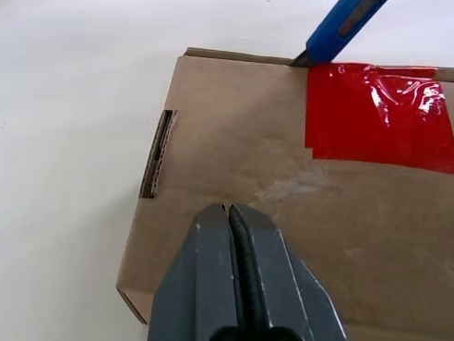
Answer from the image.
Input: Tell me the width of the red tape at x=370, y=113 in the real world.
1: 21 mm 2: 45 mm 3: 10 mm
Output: 2
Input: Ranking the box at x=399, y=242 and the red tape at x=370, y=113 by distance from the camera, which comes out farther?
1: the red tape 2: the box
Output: 1
